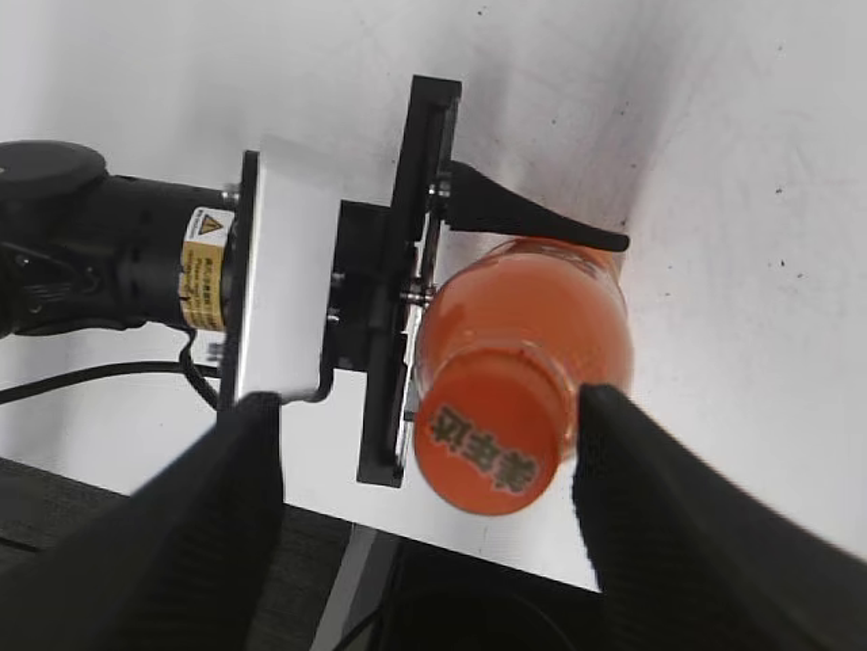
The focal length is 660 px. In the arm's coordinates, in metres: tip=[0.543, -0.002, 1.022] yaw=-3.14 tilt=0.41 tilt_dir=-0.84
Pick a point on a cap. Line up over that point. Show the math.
Cap: pixel (491, 444)
Going straight down, the gripper lands at: (438, 430)
Error right in the picture ~ 0.011 m
Error up in the picture ~ -0.002 m
Picture right, in the arm's axes = (cos(yaw), sin(yaw)) = (cos(-3.14), sin(-3.14)) = (-1.000, -0.002)
Picture up, in the arm's axes = (-sin(yaw), cos(yaw)) = (0.002, -1.000)
Move = error right * picture right + error up * picture up = 0.011 * (-1.000, -0.002) + (-0.002) * (0.002, -1.000) = (-0.011, 0.002) m
New position = tip + move = (0.543, -0.002) + (-0.011, 0.002) = (0.532, 0.000) m
Length of the move = sqrt((-0.011)**2 + 0.002**2) = 0.011 m
Already lined up (within 0.02 m)? 0.011 < 0.02, so yes
